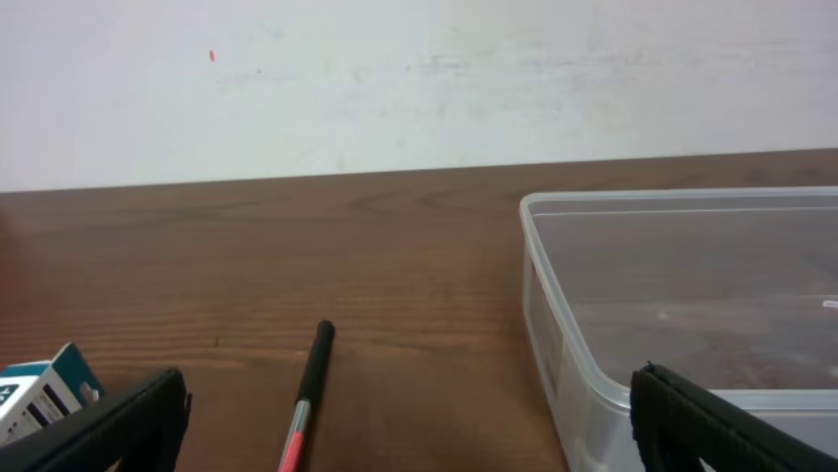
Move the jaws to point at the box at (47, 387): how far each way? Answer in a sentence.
To line the gripper up with the box at (47, 387), it should move 19.2cm left and 9.3cm down.
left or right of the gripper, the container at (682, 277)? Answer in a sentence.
Measured against the claw, the container at (682, 277) lies right.
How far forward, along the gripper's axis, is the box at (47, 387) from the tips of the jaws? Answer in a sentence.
The forward distance from the fingertips along the gripper's axis to the box at (47, 387) is 8.9cm.
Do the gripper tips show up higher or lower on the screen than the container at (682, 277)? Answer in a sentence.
The gripper tips are lower in the picture.
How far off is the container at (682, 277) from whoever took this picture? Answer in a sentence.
The container at (682, 277) sits 34.7cm from the camera.
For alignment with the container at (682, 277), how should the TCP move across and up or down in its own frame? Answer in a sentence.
To center the container at (682, 277) on the tool axis, the gripper moves 21.5cm right and 11.0cm down.
